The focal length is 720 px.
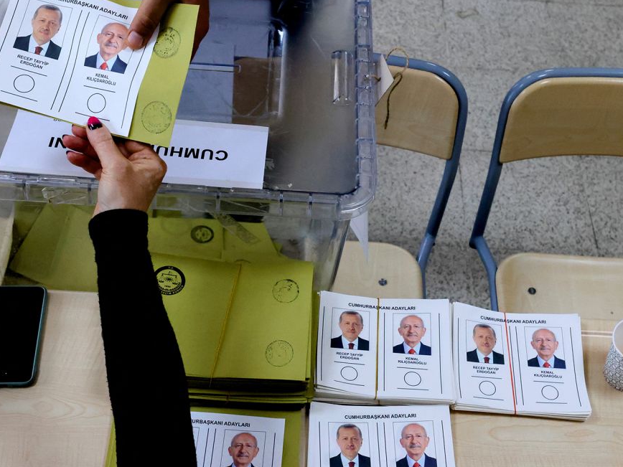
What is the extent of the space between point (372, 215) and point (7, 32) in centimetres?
131

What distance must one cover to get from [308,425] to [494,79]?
1.73 m

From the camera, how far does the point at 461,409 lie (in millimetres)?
1036

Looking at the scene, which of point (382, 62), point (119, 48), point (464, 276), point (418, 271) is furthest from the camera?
point (464, 276)

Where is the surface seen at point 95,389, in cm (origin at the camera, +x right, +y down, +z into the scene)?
(-29, 21, 101)

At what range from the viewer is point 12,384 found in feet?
3.29

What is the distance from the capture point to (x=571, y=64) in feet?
8.08

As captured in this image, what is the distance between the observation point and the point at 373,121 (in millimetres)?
1086

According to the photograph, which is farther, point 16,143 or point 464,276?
point 464,276

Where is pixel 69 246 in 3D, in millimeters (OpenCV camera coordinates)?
(-377, 20, 1166)

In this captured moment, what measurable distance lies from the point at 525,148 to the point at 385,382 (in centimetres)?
63

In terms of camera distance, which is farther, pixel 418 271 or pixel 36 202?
pixel 418 271

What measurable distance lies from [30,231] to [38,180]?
0.61 ft

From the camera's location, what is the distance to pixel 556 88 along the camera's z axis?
131 centimetres

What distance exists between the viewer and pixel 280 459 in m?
0.97

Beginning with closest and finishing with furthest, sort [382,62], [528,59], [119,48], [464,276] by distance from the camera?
[119,48] → [382,62] → [464,276] → [528,59]

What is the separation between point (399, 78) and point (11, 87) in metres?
0.66

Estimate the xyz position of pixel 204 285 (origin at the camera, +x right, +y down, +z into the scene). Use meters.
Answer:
(-0.15, 0.07, 1.06)

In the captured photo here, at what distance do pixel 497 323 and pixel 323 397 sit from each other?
0.98ft

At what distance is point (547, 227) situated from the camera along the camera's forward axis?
2.13 metres

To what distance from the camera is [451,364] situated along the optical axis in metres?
1.06

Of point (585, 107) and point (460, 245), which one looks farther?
point (460, 245)

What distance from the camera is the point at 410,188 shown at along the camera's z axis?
2.19m
